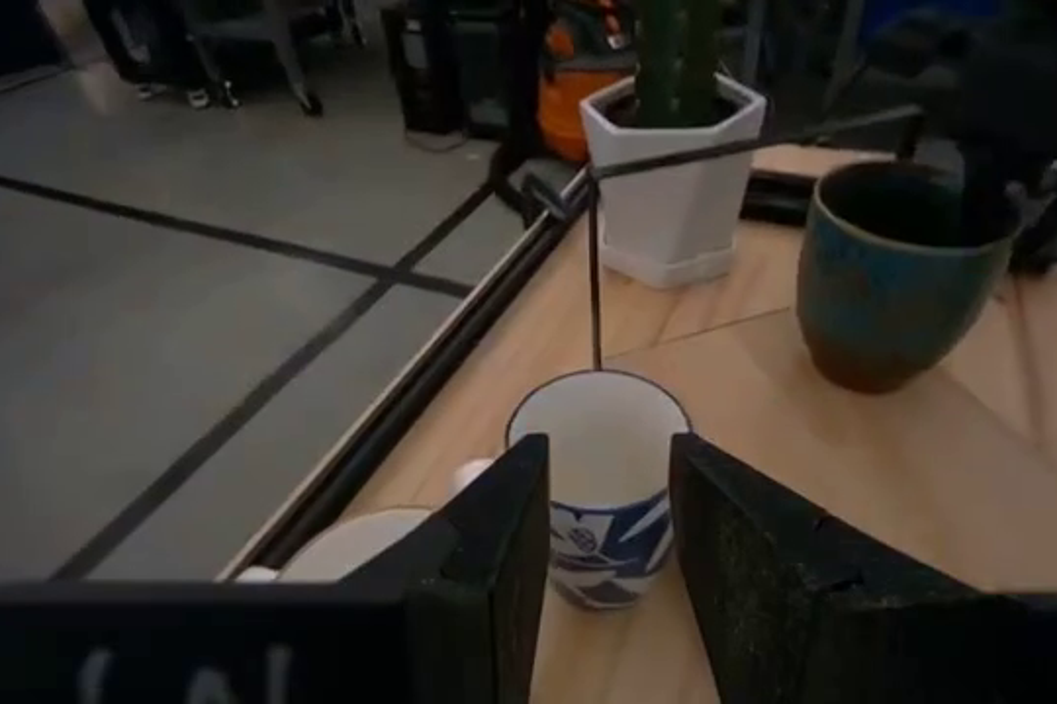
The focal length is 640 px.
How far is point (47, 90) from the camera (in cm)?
391.4
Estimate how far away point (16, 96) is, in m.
3.881
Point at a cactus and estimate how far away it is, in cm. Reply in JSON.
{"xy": [678, 59], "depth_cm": 45.6}
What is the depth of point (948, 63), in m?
0.301
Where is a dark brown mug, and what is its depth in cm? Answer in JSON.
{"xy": [905, 264], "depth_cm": 31.0}
